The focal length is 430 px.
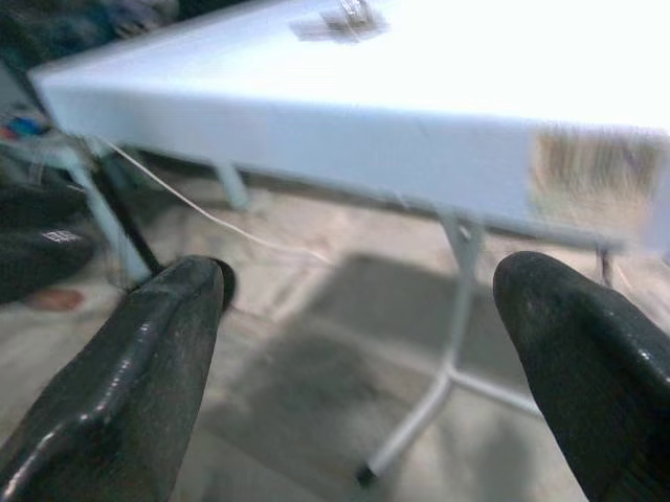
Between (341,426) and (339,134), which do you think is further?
(341,426)

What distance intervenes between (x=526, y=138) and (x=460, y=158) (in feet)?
0.08

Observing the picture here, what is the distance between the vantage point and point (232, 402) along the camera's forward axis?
0.99 metres

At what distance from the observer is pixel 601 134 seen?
122 mm

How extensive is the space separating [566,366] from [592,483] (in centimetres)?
1.8

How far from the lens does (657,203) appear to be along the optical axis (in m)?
0.12

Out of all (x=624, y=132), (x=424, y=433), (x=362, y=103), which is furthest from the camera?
(x=424, y=433)

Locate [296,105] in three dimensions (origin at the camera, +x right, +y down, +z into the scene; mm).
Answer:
(-17, -65, 191)

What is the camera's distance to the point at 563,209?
0.14 m

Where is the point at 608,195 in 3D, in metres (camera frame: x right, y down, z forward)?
(0.083, -0.016, 0.126)

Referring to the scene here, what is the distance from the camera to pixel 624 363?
61 millimetres

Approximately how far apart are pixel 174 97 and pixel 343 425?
797 mm

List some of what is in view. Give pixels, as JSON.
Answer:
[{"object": "keys", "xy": [341, 20]}]

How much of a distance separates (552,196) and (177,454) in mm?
129

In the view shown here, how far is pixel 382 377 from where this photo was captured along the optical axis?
96.6 cm

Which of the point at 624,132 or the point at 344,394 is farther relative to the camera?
the point at 344,394

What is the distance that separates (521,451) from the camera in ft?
2.59

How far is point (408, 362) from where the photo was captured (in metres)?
0.98
